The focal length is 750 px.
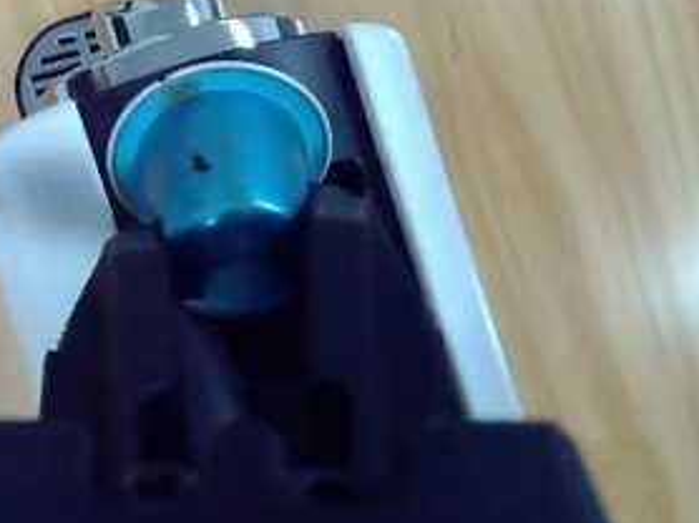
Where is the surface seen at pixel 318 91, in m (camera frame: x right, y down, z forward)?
(-0.006, -0.031, 0.137)

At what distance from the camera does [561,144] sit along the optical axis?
0.399 m

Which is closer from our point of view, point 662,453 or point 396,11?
point 396,11

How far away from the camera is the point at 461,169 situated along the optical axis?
0.381 metres

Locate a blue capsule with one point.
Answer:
[212,169]

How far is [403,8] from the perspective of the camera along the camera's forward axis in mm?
371

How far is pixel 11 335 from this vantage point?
312mm

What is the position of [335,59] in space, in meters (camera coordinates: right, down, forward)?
(-0.003, -0.038, 0.140)

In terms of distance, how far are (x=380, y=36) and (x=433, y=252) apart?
43 mm

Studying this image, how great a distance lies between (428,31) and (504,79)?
4.6cm

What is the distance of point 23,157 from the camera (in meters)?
0.128

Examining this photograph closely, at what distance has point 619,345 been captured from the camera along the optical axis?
41.0 centimetres

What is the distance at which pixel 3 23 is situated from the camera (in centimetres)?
31.0

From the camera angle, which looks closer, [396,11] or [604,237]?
[396,11]

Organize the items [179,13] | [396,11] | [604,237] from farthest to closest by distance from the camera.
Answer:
1. [604,237]
2. [396,11]
3. [179,13]

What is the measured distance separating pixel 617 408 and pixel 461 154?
6.09 inches

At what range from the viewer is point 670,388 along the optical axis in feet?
1.375
